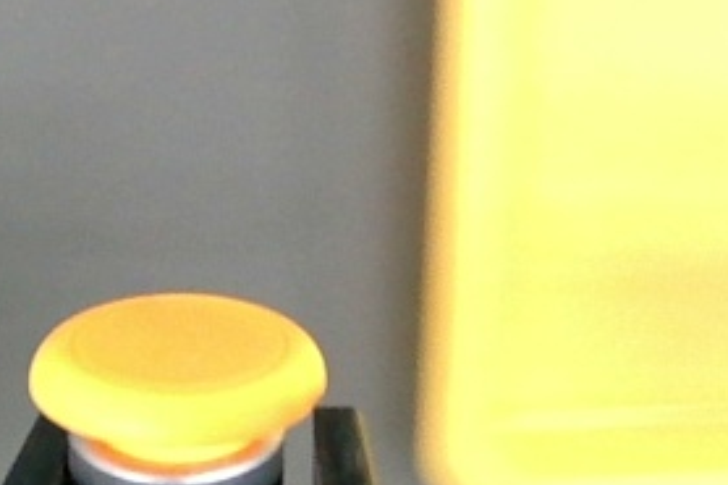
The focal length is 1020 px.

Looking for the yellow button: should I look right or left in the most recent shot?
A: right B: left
B
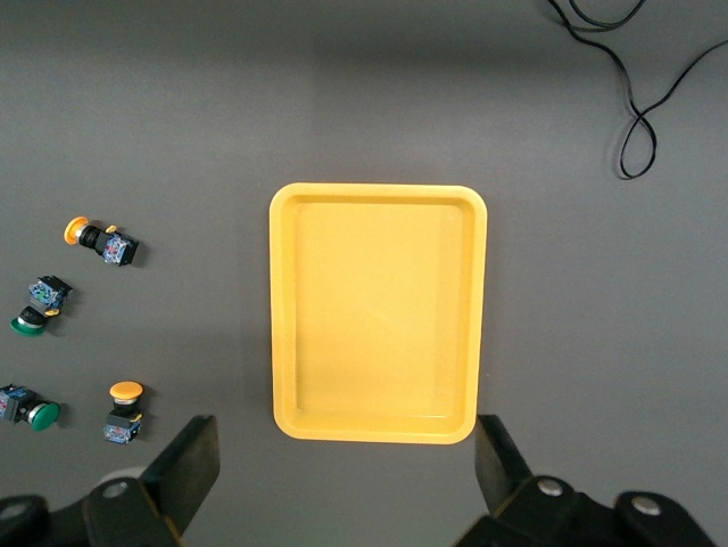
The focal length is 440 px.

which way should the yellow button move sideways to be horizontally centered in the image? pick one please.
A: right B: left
A
